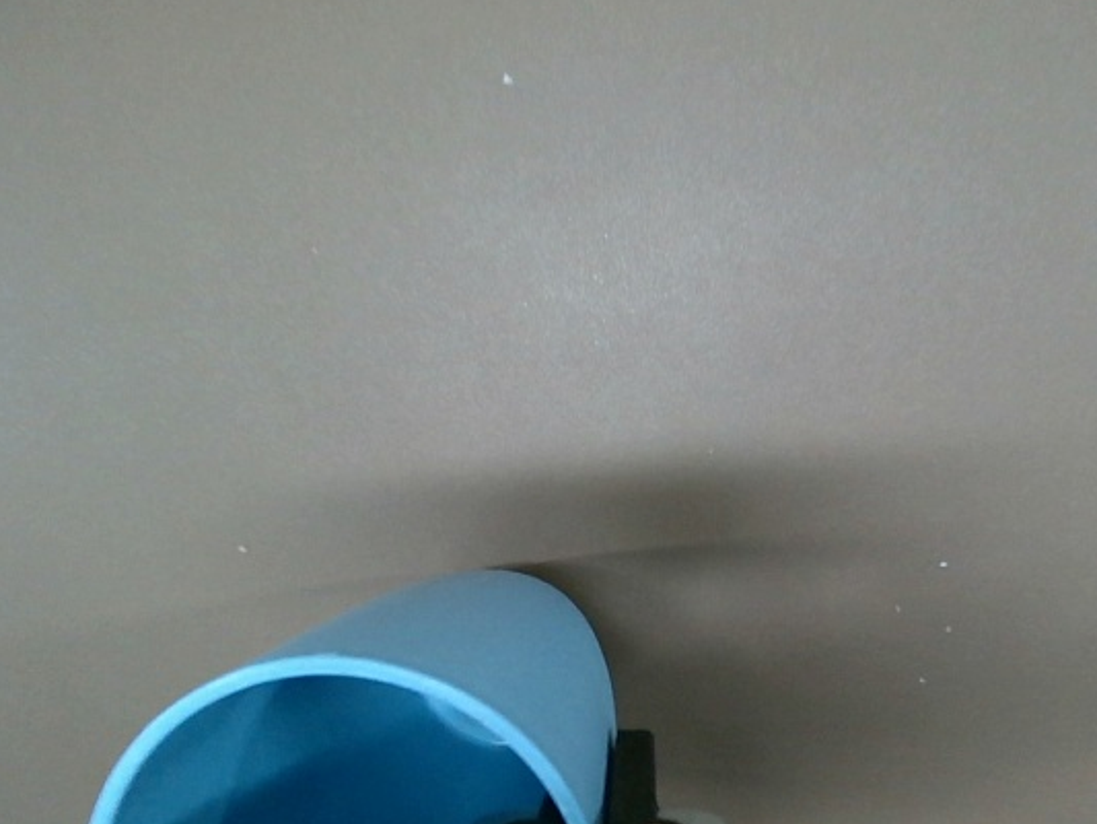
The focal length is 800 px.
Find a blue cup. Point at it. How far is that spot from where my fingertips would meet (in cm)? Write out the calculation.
Where the fingertips would meet: pixel (606, 778), depth ≈ 16.4 cm
Blue cup: pixel (425, 719), depth ≈ 20.5 cm
Ahead = object depth − fingertip depth = 20.5 − 16.4 = 4.1 cm
Right of the fingertips ≈ -4.9 cm
Down from the fingertips ≈ 0.0 cm
Total distance = √(ahead² + right² + down²) = √(4.1² + (-4.9)² + 0.0²) = 6.4 cm
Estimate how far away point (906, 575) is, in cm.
21.1
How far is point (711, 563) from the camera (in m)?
0.212
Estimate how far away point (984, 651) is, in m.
0.214
